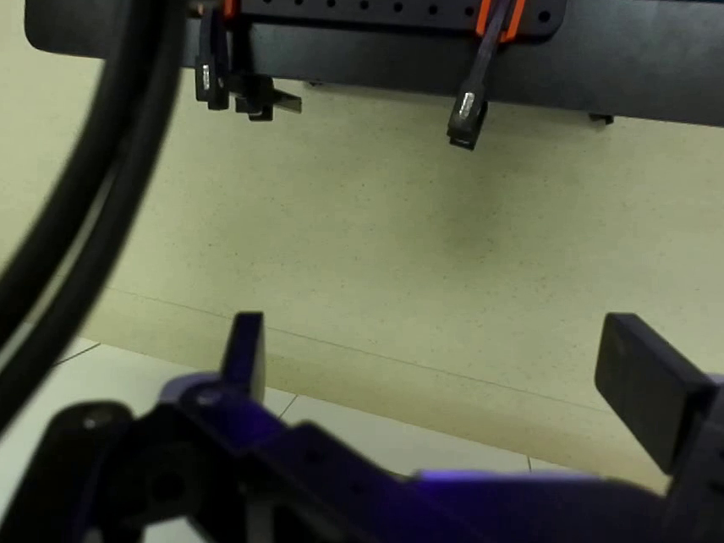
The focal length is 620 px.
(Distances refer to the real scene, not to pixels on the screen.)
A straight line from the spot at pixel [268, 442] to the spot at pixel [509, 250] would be 113.3 cm long.
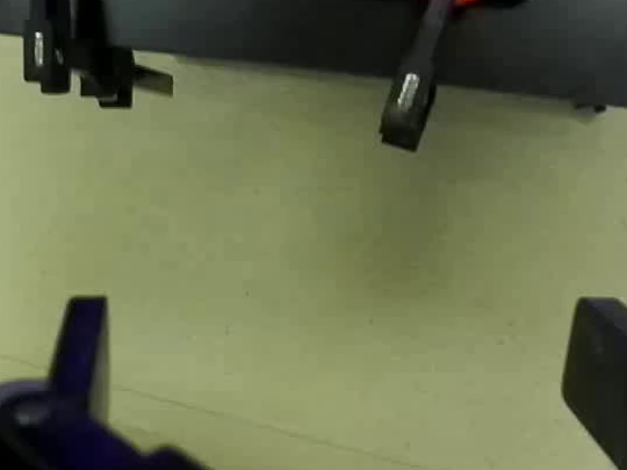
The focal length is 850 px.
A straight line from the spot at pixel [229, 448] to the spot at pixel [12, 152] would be 54.1 cm long.
